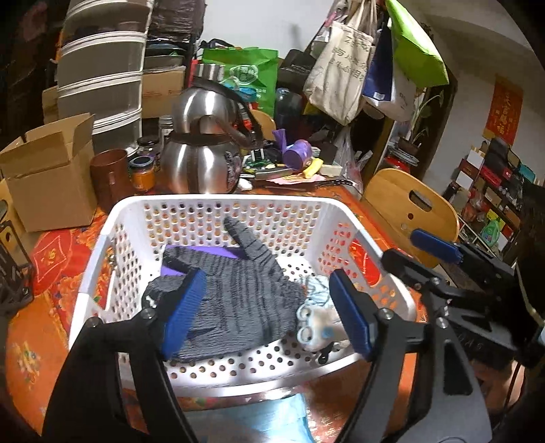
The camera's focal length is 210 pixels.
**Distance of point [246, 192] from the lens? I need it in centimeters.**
49.7 centimeters, roughly.

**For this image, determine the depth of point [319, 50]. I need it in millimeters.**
Roughly 612 millimeters.

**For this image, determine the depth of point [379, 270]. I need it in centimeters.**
20.8 centimeters from the camera.

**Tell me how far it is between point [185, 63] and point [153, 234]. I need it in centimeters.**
They're about 80.5 centimeters apart.

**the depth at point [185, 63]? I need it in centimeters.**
66.4 centimeters or so.

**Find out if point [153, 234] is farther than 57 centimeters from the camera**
no

